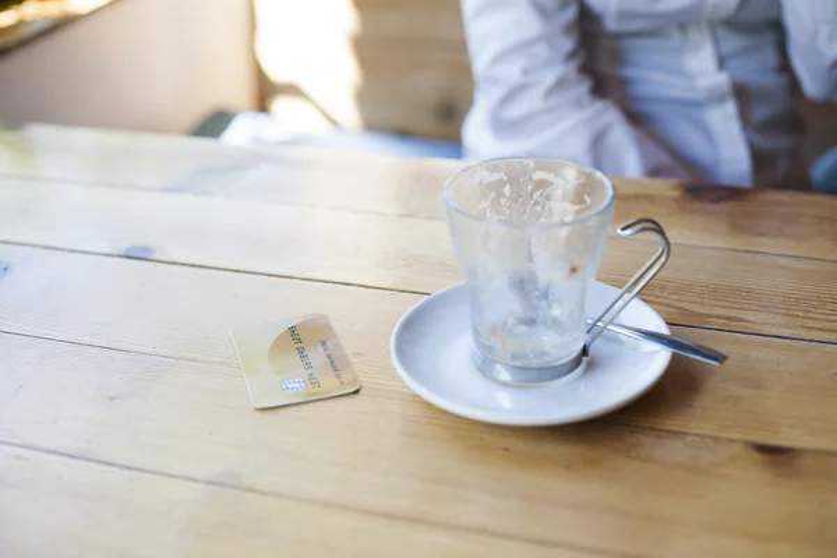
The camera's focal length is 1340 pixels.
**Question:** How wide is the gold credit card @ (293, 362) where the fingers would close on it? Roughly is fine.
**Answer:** 2 inches

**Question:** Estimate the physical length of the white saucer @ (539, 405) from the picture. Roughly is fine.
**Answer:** 5 inches

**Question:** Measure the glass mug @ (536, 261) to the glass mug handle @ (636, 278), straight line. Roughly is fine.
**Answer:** 2 inches

